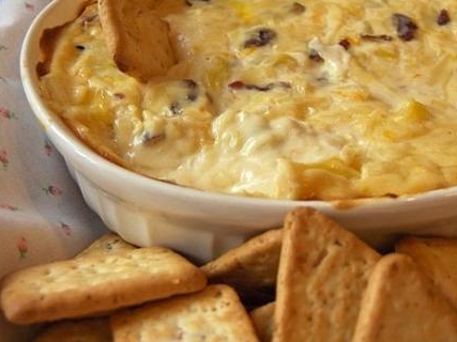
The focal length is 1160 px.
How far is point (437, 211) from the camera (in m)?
0.349
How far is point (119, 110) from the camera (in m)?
0.392
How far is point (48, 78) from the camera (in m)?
0.402
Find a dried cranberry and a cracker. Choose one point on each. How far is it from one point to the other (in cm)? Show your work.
Dried cranberry: at (258, 87), depth ≈ 40.3 cm
Cracker: at (96, 283), depth ≈ 33.6 cm
Difference across the image ≈ 7.7 cm
Depth difference = 40.3 - 33.6 = 6.7 cm
Straight-line distance = sqrt(difference across the image^2 + depth difference^2) = sqrt(7.7^2 + 6.7^2) = 10.2 cm
